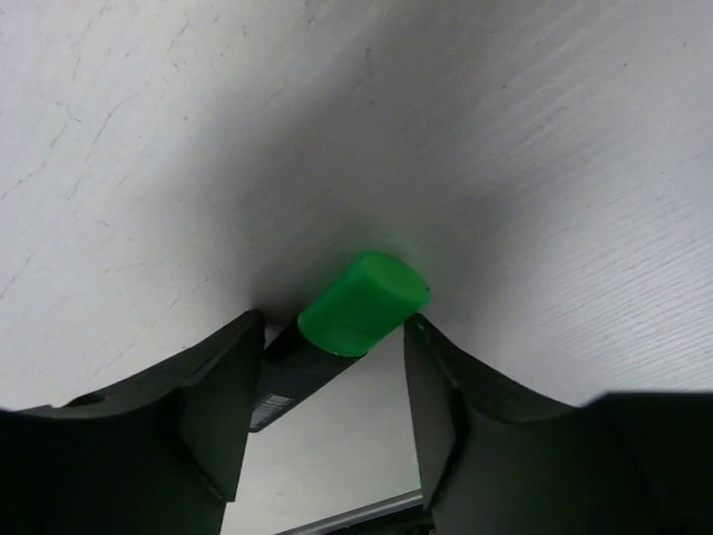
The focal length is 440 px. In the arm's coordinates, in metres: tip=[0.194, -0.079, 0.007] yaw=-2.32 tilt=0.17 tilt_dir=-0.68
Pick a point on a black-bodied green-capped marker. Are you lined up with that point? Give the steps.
Black-bodied green-capped marker: at (377, 292)
Going straight down, the gripper lands at: (332, 320)
Error right in the picture ≈ 0.013 m
Error up in the picture ≈ 0.029 m
Picture right, in the arm's axes = (cos(yaw), sin(yaw)) = (cos(-2.32), sin(-2.32)) = (-0.681, -0.732)
Picture up, in the arm's axes = (-sin(yaw), cos(yaw)) = (0.732, -0.681)
Move = error right × picture right + error up × picture up = 0.013 × (-0.681, -0.732) + 0.029 × (0.732, -0.681) = (0.012, -0.029) m
Target = tip + move = (0.194, -0.079) + (0.012, -0.029) = (0.206, -0.108) m
Distance to move = √(0.012² + (-0.029)²) = 0.031 m
Lined up (within 0.02 m)? 0.031 ≥ 0.02, so no
